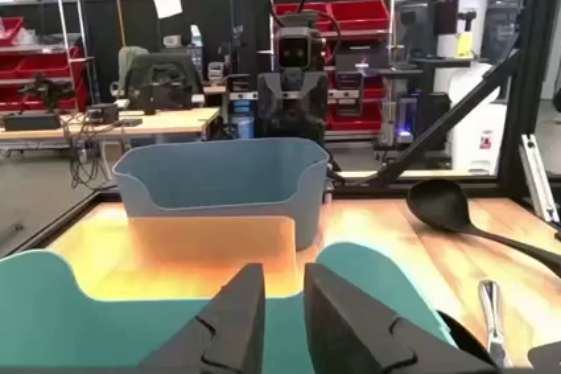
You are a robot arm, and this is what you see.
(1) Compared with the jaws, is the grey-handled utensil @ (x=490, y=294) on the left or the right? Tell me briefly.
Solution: Hmm, right.
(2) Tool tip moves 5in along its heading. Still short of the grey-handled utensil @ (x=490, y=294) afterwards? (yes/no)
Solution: Yes.
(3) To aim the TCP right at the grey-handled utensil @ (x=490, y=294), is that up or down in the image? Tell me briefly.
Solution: Move down in the image.
